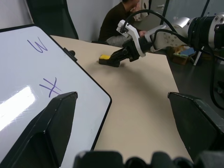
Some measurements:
Q: Taking pixel (173,151) as the closer one, how much farther is pixel (109,88)? (in cm) A rough figure will do.
A: 13 centimeters.
Q: Any idea how far the eraser near (104,57) is from pixel (173,151)? (in cm) A rough figure will do.
A: 34 centimeters.
Q: Find out if the eraser near (104,57) is farther than 20 centimeters from the camera
(yes/no)
A: Yes.
Q: camera distance: pixel (12,126) less than pixel (181,128)? (yes/no)
A: No.
Q: Depth to pixel (141,98), please. (in cm) A rough figure will do.
A: 32 centimeters.
Q: i need the depth for pixel (11,61)
(in cm) A rough figure will do.
A: 18 centimeters.
Q: Depth estimate for pixel (144,139), please. (in cm) A rough figure will do.
A: 22 centimeters.
Q: Between pixel (11,61) and pixel (144,139), how far is it? (in cm) A rough figure will do.
A: 23 centimeters.
